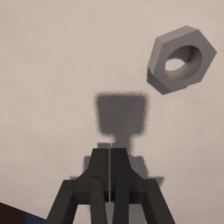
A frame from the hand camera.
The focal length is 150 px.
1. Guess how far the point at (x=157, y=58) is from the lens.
approximately 7.0 cm
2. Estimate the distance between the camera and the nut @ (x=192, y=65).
approximately 7.8 cm
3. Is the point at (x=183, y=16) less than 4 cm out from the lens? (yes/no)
no
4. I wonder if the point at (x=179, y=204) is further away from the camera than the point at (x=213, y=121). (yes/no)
yes
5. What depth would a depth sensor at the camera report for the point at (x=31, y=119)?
approximately 11.0 cm
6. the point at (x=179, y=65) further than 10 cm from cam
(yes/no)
no
